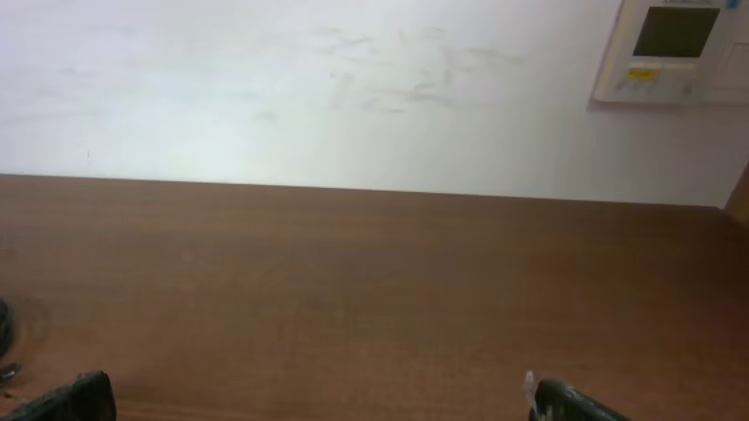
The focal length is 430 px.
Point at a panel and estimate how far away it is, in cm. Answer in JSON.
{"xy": [676, 47], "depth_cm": 51.1}
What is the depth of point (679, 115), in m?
0.56
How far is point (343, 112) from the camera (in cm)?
57.7
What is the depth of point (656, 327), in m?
0.38
